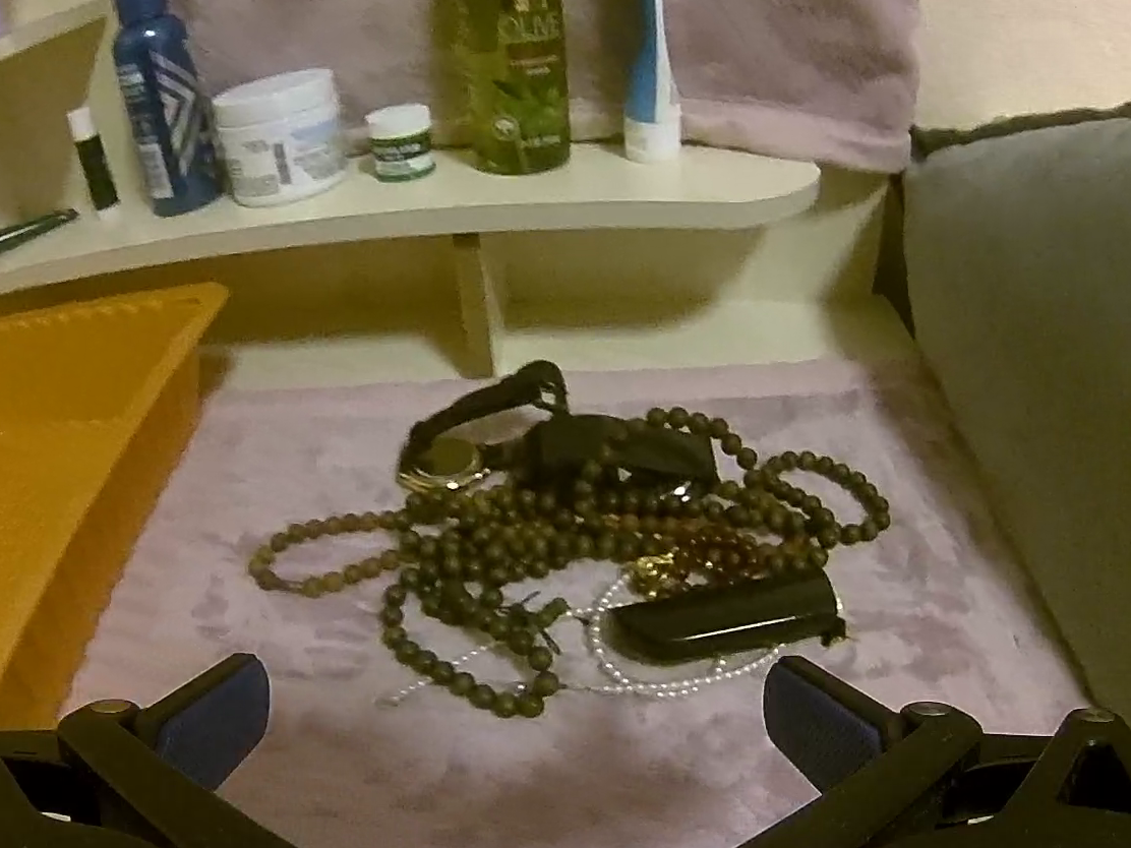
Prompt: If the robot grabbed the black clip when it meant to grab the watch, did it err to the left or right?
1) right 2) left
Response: 1) right

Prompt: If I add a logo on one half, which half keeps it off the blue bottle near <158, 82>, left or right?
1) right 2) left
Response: 1) right

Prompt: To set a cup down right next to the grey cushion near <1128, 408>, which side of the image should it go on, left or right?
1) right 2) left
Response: 1) right

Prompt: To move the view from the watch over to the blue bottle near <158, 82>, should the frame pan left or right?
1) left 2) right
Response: 1) left

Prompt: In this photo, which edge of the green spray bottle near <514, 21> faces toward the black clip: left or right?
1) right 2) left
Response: 1) right

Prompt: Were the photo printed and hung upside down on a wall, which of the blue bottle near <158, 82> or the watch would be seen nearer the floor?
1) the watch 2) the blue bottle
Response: 2) the blue bottle

